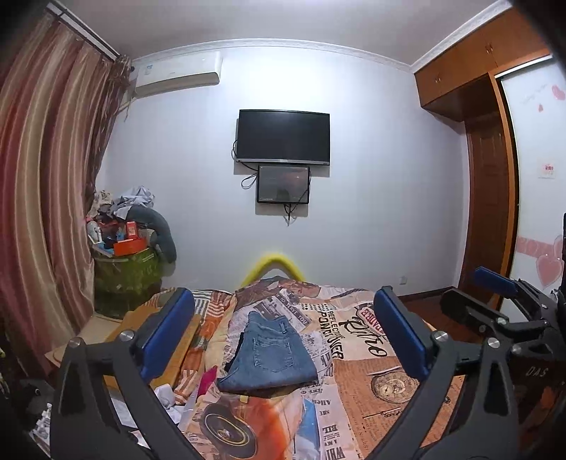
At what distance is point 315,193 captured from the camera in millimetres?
1702

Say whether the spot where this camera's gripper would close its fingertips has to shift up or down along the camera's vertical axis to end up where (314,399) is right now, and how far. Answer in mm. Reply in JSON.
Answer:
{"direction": "down", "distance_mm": 368}

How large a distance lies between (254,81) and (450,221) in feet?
7.844

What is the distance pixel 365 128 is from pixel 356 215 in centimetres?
77.0

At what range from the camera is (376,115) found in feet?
5.410

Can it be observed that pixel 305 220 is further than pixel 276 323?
Yes

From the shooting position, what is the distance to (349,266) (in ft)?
5.947

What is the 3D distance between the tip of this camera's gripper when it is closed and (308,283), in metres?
0.946

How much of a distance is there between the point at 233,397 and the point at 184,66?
213.3 cm

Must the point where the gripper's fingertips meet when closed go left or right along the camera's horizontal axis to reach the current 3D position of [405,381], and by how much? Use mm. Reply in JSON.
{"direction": "right", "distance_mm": 325}

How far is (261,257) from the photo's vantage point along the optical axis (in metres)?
1.737

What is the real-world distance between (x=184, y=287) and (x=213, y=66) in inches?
74.65

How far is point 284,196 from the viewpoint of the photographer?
5.307 feet

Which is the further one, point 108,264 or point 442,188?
point 442,188

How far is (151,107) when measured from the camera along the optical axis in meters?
1.478

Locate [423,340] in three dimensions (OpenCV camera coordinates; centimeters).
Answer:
(5.9, 4.7, 6.9)

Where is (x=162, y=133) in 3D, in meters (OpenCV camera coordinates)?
(-1.040, -0.816, 1.527)

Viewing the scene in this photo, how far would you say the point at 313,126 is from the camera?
1.567 meters

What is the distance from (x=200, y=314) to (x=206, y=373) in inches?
20.30

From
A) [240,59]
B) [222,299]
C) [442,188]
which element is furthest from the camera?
[442,188]

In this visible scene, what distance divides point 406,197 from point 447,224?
2.220 feet

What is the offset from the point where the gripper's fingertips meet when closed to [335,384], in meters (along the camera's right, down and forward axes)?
(0.128, 0.356, 0.303)

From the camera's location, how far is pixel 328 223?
1.743 metres

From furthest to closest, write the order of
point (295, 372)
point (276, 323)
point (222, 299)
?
point (222, 299)
point (276, 323)
point (295, 372)

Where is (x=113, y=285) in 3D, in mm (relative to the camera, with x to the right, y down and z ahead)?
(-1275, 425, 1212)

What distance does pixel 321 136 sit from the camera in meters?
1.582

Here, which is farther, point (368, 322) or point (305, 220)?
point (305, 220)
